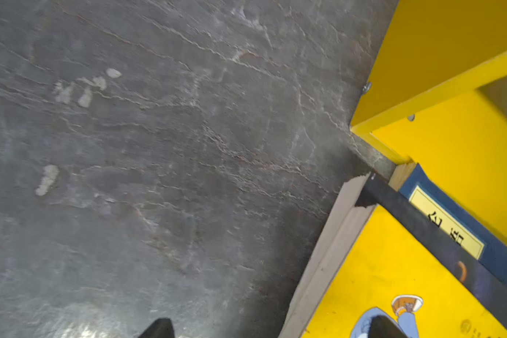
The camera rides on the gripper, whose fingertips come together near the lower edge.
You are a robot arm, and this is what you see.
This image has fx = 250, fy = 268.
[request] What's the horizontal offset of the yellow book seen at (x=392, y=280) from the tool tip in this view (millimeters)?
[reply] 76 mm to the right.
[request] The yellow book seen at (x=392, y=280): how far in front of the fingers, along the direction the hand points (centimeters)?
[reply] 4.7 cm.
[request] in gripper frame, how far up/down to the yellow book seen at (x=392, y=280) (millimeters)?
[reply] 22 mm down.
